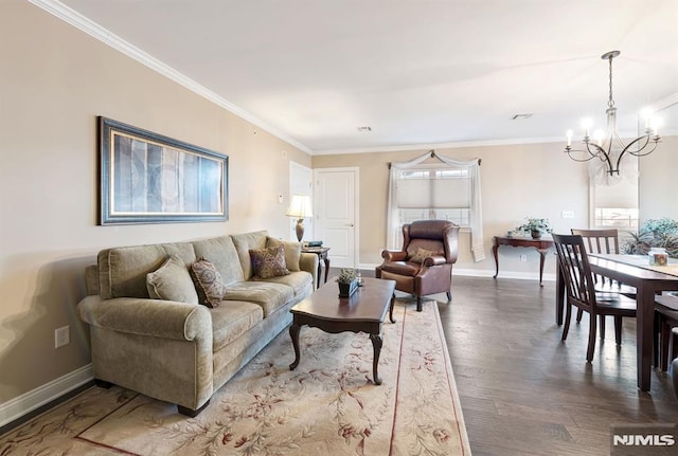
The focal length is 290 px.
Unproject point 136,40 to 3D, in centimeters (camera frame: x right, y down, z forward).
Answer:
(-157, -145, 227)

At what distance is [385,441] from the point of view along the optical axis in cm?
148

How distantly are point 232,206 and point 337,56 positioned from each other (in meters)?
2.13

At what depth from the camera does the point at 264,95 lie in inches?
132

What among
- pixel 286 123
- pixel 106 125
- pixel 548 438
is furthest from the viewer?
pixel 286 123

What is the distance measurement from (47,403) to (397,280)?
10.3ft

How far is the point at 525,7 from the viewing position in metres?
1.89

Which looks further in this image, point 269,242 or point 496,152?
point 496,152

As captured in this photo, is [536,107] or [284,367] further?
[536,107]

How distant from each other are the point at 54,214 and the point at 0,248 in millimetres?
320

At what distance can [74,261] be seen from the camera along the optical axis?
77.7 inches

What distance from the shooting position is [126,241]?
7.65 feet

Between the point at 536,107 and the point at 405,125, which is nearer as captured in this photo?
the point at 536,107

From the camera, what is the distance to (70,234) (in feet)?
6.41

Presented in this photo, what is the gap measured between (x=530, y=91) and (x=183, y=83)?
362 centimetres

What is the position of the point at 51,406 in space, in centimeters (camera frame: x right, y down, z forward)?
(-173, 108, 177)

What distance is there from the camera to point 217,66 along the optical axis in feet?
8.80

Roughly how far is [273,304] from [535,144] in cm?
524

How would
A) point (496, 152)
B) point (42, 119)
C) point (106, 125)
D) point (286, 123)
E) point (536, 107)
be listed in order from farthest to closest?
point (496, 152)
point (286, 123)
point (536, 107)
point (106, 125)
point (42, 119)

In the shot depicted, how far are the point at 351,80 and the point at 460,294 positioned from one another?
3.14 m

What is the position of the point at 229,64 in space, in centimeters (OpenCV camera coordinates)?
(-99, -148, 265)

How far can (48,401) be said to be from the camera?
1802 millimetres

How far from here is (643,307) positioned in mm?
1919
